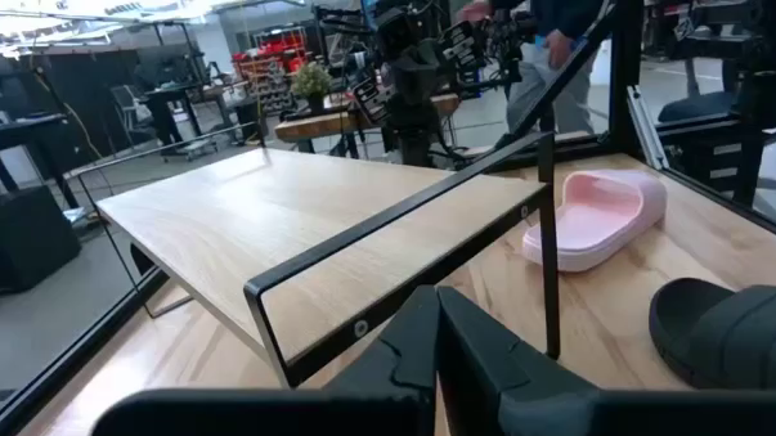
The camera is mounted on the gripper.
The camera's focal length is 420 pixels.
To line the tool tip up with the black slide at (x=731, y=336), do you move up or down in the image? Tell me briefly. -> It has to go down to point at the black slide at (x=731, y=336).
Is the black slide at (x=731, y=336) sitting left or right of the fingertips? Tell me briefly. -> Right, no doubt.
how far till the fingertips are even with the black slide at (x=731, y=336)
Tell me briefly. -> 4.8 inches in the pointing direction.
